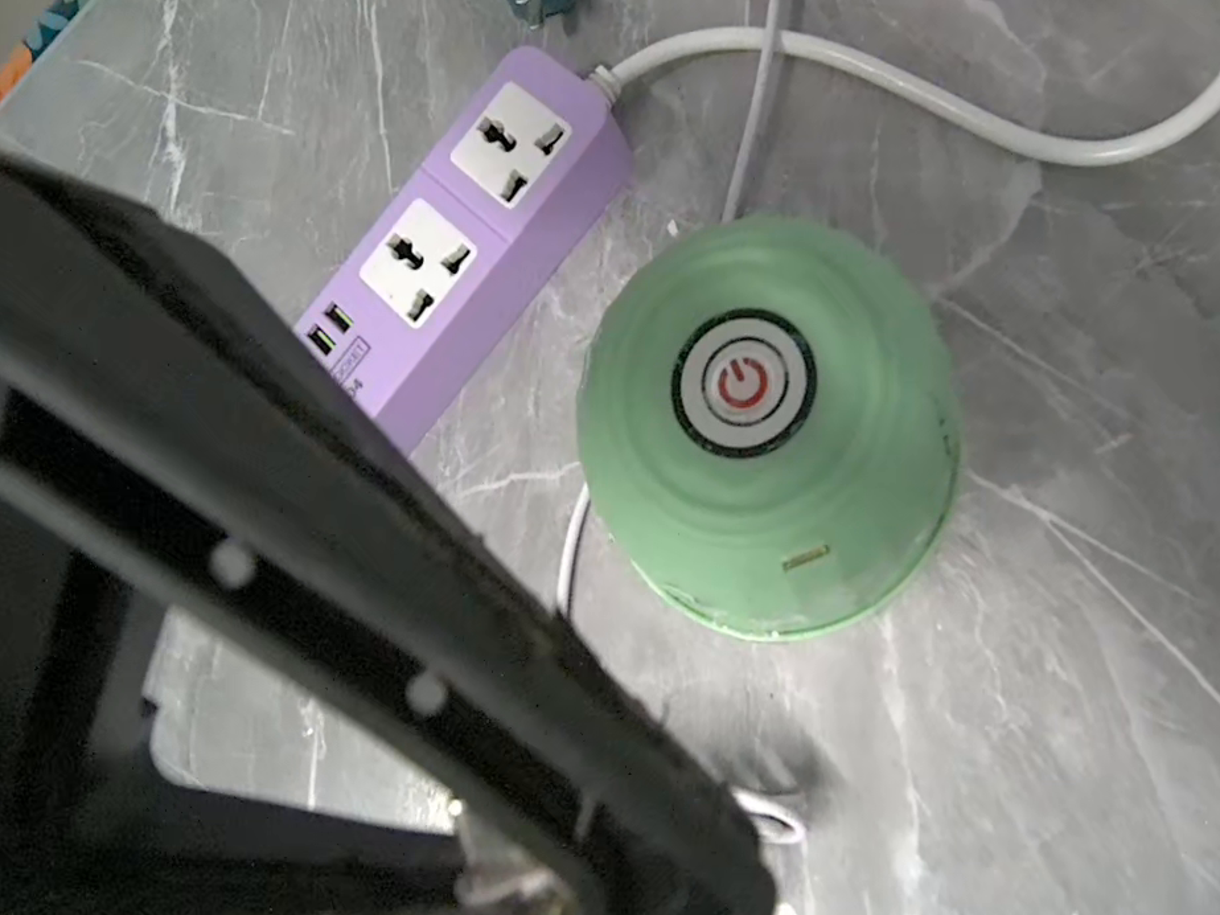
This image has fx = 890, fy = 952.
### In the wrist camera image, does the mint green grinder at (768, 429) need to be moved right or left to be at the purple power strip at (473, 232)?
Left.

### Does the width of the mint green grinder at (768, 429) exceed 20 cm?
No.

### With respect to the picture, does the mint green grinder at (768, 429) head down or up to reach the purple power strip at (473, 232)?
Up.

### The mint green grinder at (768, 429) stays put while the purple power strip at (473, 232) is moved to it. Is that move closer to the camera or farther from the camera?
Closer.

